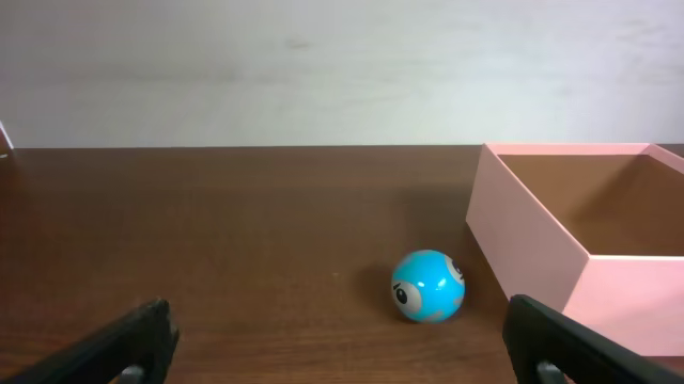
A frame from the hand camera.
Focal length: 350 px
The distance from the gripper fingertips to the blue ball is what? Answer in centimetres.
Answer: 18.5 centimeters
